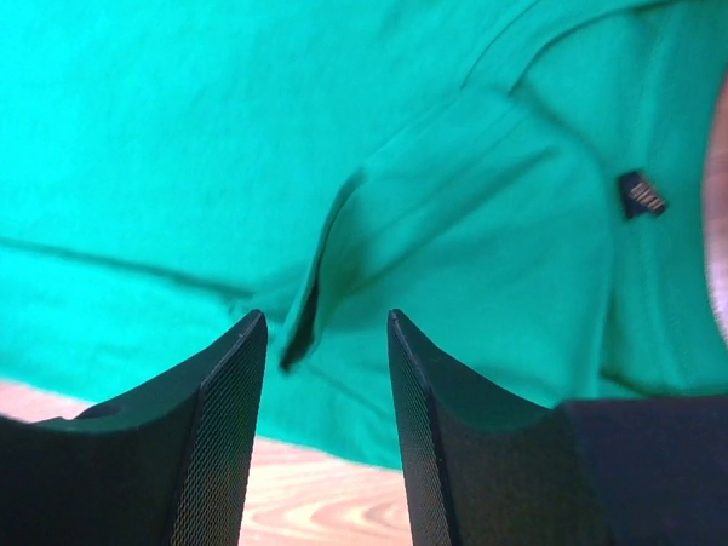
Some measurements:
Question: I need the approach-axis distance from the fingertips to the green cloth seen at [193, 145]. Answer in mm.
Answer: 128 millimeters

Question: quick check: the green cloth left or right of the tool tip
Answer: Left

